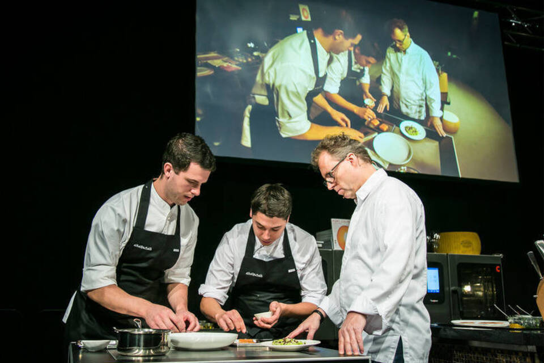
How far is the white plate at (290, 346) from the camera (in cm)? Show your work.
Opposite edges: (260, 343), (319, 343)
True span ≈ 18.6 cm
Apparent span = 319 − 260 = 59 px
Focal length ≈ 510 px
Distance = focal length × true span / apparent span = 510 × 18.6 / 59 = 160.8 cm
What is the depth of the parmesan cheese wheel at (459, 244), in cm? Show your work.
Opposite edges: (437, 242), (481, 244)
True span ≈ 32.9 cm
Apparent span = √((481 − 437)² + (244 − 242)²) = 44 px
Distance = focal length × true span / apparent span = 510 × 32.9 / 44 = 381.3 cm
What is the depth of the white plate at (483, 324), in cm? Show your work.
Opposite edges: (450, 322), (509, 324)
True span ≈ 28.3 cm
Apparent span = √((509 − 450)² + (324 − 322)²) = 59 px
Distance = focal length × true span / apparent span = 510 × 28.3 / 59 = 244.6 cm
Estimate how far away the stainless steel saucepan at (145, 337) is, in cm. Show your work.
Opposite edges: (114, 331), (170, 331)
True span ≈ 16.1 cm
Apparent span = 170 − 114 = 56 px
Distance = focal length × true span / apparent span = 510 × 16.1 / 56 = 146.6 cm
